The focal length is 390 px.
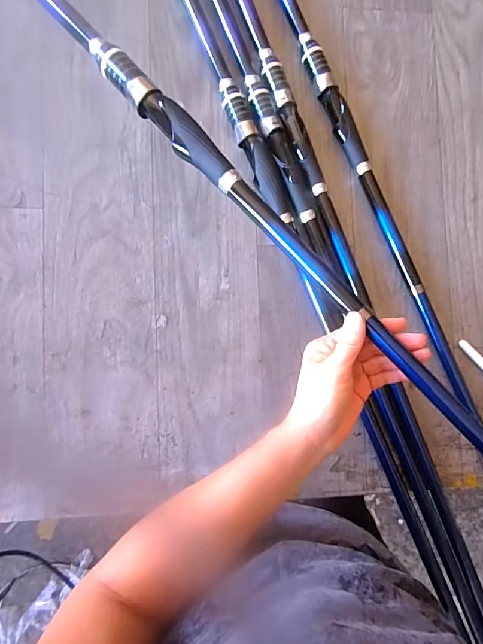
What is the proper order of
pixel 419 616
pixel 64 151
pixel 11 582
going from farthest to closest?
pixel 11 582
pixel 64 151
pixel 419 616

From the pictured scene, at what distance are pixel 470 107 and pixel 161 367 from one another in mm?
540

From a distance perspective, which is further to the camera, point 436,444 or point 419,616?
point 436,444

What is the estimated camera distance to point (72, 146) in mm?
516

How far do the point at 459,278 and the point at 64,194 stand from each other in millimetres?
507

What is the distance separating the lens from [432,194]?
1.692ft

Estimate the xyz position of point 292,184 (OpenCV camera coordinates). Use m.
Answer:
(0.067, -0.163, 0.487)

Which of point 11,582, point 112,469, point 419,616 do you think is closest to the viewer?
point 419,616

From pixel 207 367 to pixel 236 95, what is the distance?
0.332 meters

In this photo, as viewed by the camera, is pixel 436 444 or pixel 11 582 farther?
pixel 11 582

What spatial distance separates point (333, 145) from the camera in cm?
51.8

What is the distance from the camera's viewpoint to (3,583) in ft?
3.785

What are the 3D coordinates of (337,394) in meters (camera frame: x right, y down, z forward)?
(0.082, 0.063, 0.317)

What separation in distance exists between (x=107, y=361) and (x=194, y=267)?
0.153 meters

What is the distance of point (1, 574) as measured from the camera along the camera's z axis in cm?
115.9

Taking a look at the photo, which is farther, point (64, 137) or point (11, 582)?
point (11, 582)

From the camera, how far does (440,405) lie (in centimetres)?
32.2

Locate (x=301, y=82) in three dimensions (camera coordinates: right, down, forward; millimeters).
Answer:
(83, -305, 528)

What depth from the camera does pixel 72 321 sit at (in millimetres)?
483

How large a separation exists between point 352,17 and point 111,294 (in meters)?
0.481

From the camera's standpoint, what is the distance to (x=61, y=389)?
18.59 inches

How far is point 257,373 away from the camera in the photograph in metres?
0.478

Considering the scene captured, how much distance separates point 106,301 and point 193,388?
0.144 meters
